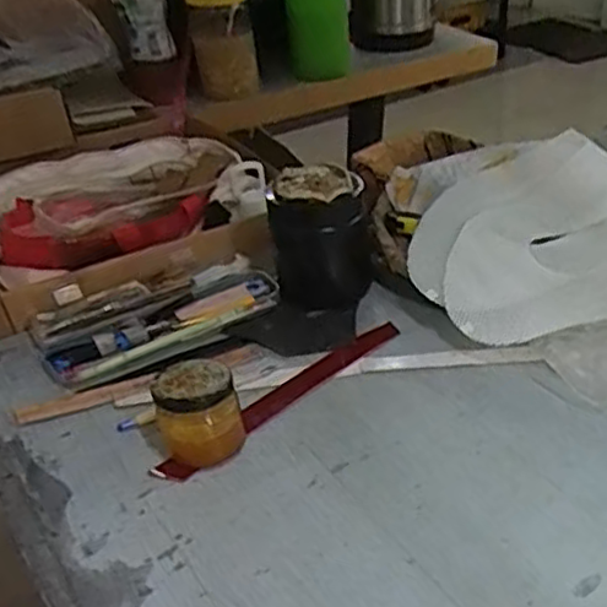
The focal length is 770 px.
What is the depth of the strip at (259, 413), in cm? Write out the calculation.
Edge pixels: (162, 479), (395, 326)
True span ≈ 23.8 cm
Span in pixels = √((395 - 162)² + (479 - 326)²) = 279 px
Depth = focal length × true span / span in pixels = 770 × 23.8 / 279 = 65.7 cm
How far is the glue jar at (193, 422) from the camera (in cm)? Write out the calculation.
Edge pixels: (185, 361), (211, 468)
True span ≈ 8.5 cm
Span in pixels = √((211 - 185)² + (468 - 361)²) = 110 px
Depth = focal length × true span / span in pixels = 770 × 8.5 / 110 = 59.5 cm
